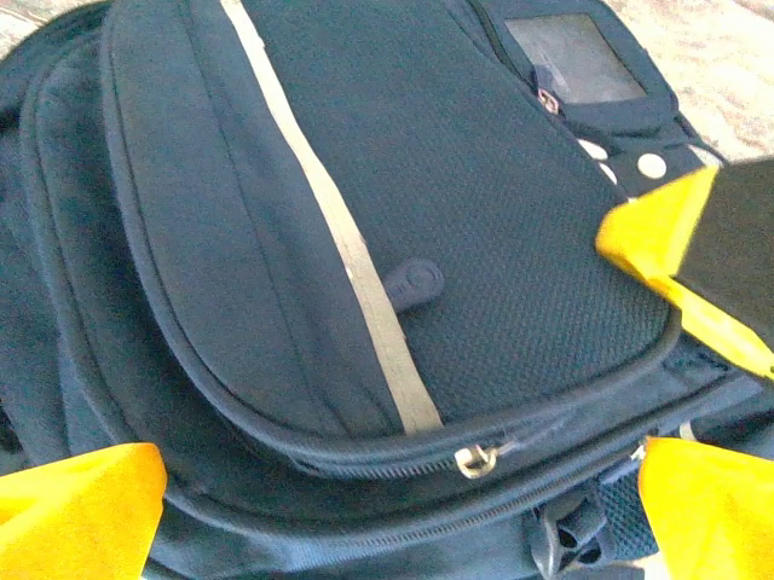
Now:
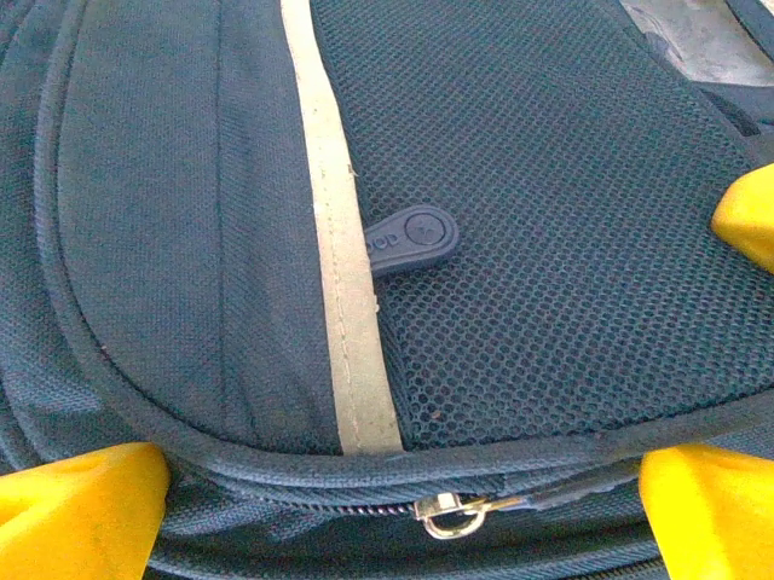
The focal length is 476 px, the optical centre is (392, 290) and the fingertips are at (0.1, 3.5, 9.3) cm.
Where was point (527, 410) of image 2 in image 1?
[508, 388]
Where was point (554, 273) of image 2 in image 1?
[506, 296]
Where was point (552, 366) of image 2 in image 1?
[517, 359]
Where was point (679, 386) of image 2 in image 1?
[590, 360]
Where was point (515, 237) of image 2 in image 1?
[477, 272]
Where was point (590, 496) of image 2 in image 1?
[551, 433]
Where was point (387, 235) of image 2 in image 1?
[397, 283]
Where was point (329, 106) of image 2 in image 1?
[333, 192]
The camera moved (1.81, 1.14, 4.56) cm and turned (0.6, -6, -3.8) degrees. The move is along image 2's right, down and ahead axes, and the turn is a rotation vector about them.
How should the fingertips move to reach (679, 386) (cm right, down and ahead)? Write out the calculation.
Same point in image 1: (590, 360)
Lens distortion: small
Without the rotation = (590, 360) rotated by (-0.6, 6, 3.8) degrees = (646, 384)
Parallax in x = 646 - 679 = -33 px
Pixels from centre = 646 - 392 = 254 px
Depth = (focal length × move right - pixels from centre × move ahead) / parallax = (476 × 1.81 - 254 × 4.56) / (-33) = (861.56 - 1158.24) / (-33) = -296.68 / (-33) = 9.0 cm
Right of the camera = (x - centre x) × depth / focal length = (679 - 392) × 9.0 / 476 = 5.4 cm
Down from the camera = (y - centre y) × depth / focal length = (386 - 290) × 9.0 / 476 = 1.8 cm
From the fingertips = (right, down, depth) - fingertips = (5.4, 1.8, 9.0) - (0.1, 3.5, 9.3) = (5.3, -1.7, -0.3) cm
Between the fingers? no
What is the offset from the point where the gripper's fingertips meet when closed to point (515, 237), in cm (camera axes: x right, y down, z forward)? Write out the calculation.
Same point in image 1: (477, 272)
Lens distortion: small
Without the rotation = (477, 272) rotated by (-0.6, 6, 3.8) degrees = (530, 284)
Parallax in y = 284 - 237 = 47 px
Pixels from centre = 284 - 290 = -6 px
Depth = (focal length × move down - pixels from centre × move ahead) / parallax = (476 × 1.14 - (-6) × 4.56) / 47 = (542.64 - (-27.36)) / 47 = 570 / 47 = 12.1 cm
Right of the camera = (x - centre x) × depth / focal length = (515 - 392) × 12.1 / 476 = 3.1 cm
Down from the camera = (y - centre y) × depth / focal length = (237 - 290) × 12.1 / 476 = -1.3 cm
From the fingertips = (right, down, depth) - fingertips = (3.1, -1.3, 12.1) - (0.1, 3.5, 9.3) = (3.0, -4.8, 2.8) cm
Between the fingers? no
